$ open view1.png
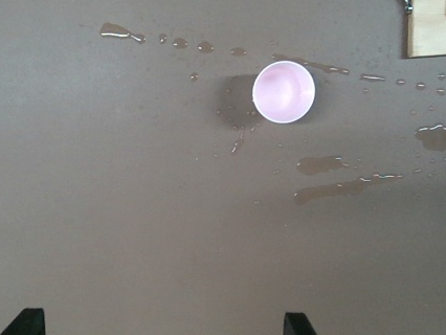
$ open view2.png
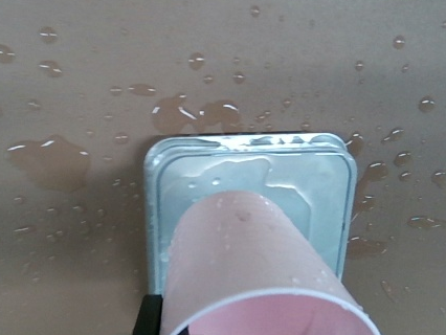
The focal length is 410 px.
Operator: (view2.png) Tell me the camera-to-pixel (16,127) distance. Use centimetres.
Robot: 26.6
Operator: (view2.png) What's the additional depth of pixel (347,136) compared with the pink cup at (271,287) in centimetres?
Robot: 20.3
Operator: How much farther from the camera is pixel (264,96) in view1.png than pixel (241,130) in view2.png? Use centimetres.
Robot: 28.6
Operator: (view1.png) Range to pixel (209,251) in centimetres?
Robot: 63.4
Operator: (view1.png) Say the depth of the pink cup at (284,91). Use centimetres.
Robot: 58.7
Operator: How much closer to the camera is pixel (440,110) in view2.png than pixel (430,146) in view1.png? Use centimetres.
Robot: 29.1
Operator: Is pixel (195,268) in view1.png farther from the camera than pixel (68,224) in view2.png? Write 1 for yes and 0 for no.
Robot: 1
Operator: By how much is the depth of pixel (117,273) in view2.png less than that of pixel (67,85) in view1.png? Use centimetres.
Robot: 26.6
